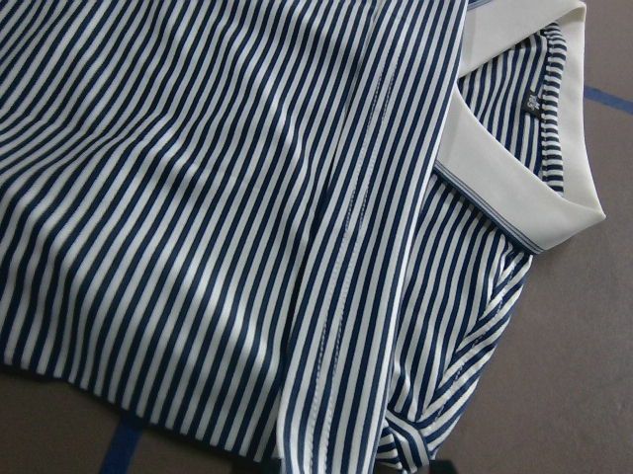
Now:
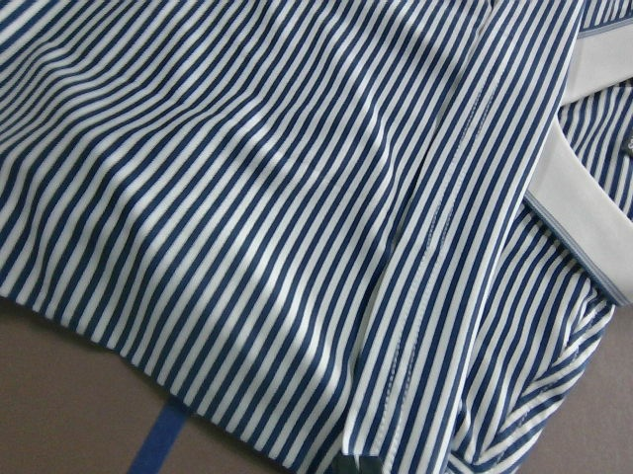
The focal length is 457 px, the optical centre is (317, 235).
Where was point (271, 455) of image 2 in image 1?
[227, 447]
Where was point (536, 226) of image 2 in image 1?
[451, 194]
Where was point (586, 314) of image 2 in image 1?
[505, 267]
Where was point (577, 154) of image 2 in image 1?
[481, 120]
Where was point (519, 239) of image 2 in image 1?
[437, 208]
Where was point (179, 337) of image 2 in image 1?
[121, 355]
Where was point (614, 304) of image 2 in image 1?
[531, 254]
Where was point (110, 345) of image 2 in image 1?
[56, 374]
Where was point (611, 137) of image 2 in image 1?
[512, 99]
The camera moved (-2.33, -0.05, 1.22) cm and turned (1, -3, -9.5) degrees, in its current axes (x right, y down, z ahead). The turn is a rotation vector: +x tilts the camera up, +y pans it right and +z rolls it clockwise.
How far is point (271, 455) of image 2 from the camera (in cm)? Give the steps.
Same point in image 1: (227, 447)
Lens distortion: small
With the camera's turn undone = (227, 447) rotated by (-1, 3, 9.5) degrees = (217, 439)
Disparity in x = 217 - 271 = -54 px
Pixels from centre = 217 - 317 = -100 px
Depth = (focal length * move right - pixels from centre * move ahead) / disparity = (457 * (-2.33) - (-100) * 1.22) / (-54) = (-1064.81 - (-122)) / (-54) = -942.81 / (-54) = 17.5 cm
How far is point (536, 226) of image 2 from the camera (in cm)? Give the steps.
Same point in image 1: (451, 194)
Lens distortion: small
With the camera's turn undone = (451, 194) rotated by (-1, 3, 9.5) degrees = (482, 226)
Disparity in x = 482 - 536 = -54 px
Pixels from centre = 482 - 317 = 165 px
Depth = (focal length * move right - pixels from centre * move ahead) / disparity = (457 * (-2.33) - 165 * 1.22) / (-54) = (-1064.81 - 201.3) / (-54) = -1266.11 / (-54) = 23.4 cm
